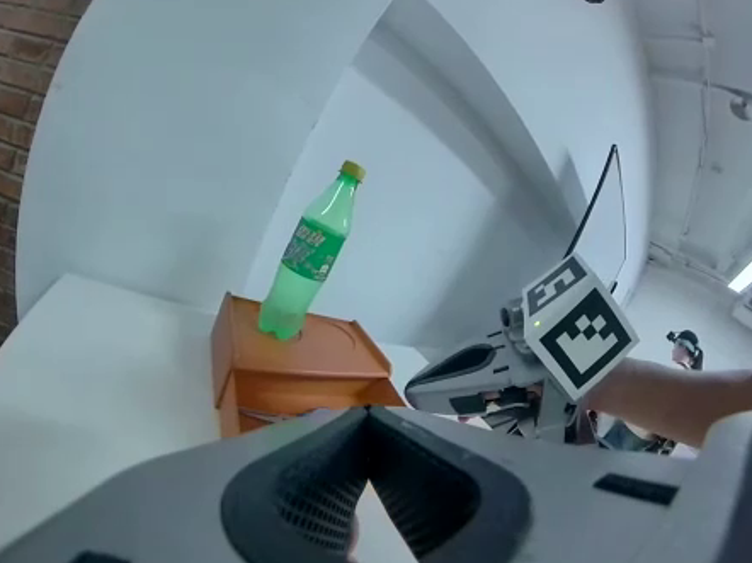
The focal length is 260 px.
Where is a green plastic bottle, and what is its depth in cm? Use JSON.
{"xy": [317, 240], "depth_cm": 28.5}
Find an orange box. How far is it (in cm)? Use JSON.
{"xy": [329, 368], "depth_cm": 32.8}
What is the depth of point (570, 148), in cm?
71.3
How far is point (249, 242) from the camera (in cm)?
39.4
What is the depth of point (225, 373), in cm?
24.9
